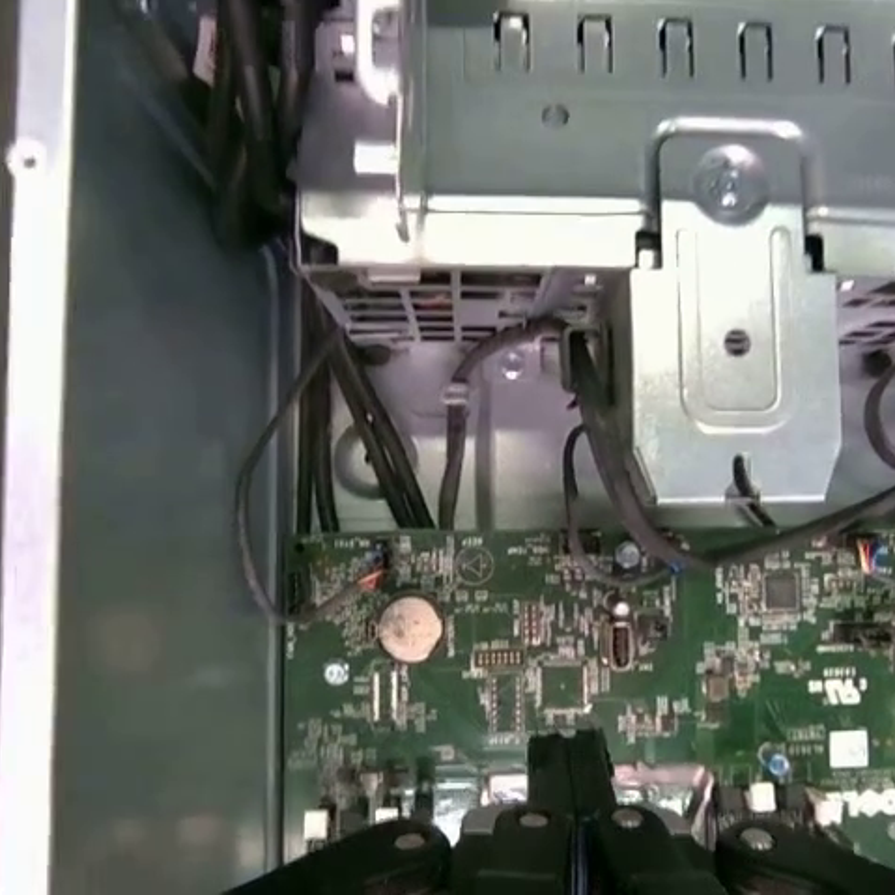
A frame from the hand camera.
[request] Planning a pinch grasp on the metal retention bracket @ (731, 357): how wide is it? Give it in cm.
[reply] 4.9 centimetres.
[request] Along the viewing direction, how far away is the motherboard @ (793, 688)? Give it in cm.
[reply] 25.2 centimetres.
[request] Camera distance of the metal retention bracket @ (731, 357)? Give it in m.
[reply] 0.170 metres.
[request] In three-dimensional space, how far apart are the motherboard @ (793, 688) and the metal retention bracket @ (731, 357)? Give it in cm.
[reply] 13.8 centimetres.
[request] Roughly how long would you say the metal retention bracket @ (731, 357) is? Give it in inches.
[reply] 3.3 inches.
